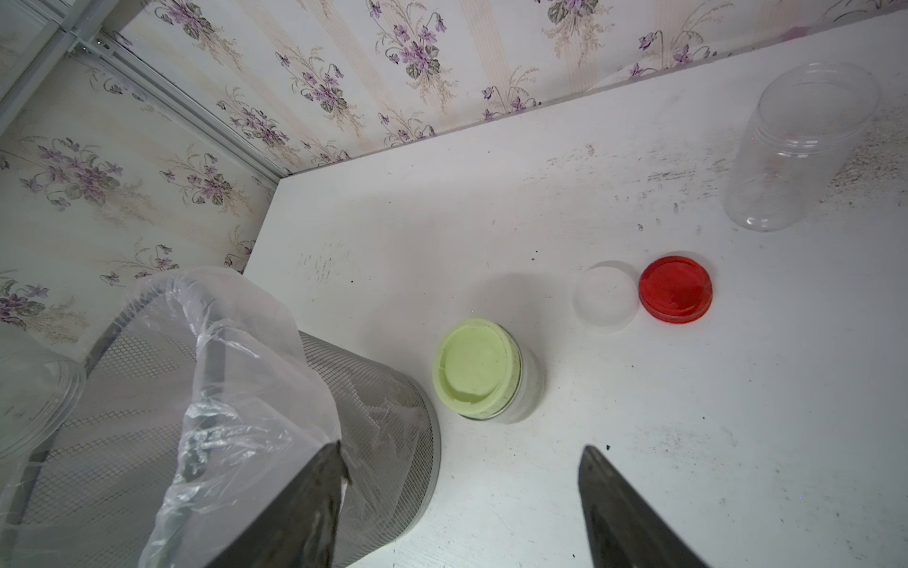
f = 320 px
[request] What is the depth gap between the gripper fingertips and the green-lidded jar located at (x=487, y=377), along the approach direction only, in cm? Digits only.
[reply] 14.9
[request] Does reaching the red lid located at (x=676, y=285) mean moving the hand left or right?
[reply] right
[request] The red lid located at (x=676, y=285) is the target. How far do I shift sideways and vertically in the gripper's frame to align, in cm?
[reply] right by 21.6 and down by 5.6
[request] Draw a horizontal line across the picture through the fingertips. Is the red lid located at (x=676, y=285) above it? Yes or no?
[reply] yes
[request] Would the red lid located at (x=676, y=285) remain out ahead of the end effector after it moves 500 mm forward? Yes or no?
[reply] no
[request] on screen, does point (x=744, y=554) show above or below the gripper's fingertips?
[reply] below
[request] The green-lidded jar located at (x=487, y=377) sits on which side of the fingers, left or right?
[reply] right
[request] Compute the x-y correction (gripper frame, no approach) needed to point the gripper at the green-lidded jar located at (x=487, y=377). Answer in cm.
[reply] right by 2.4 and down by 10.4
